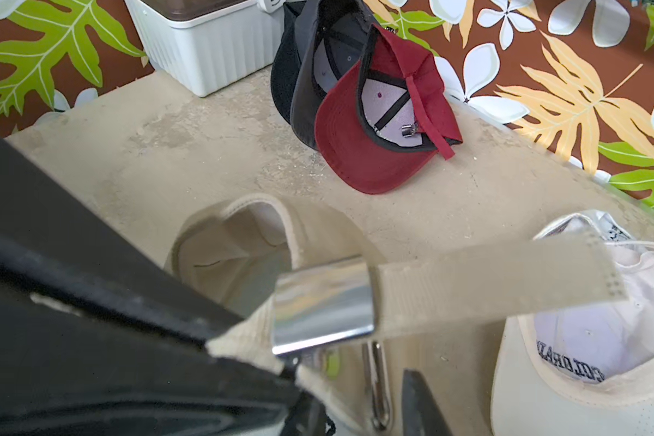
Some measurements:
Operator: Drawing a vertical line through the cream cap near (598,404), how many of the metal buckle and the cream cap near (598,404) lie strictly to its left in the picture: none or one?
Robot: One.
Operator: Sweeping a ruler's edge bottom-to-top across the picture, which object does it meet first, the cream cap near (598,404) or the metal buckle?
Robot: The cream cap.
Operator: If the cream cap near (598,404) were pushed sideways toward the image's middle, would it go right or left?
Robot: Left.
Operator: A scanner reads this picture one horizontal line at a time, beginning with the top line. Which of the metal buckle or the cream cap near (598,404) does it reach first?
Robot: The metal buckle.
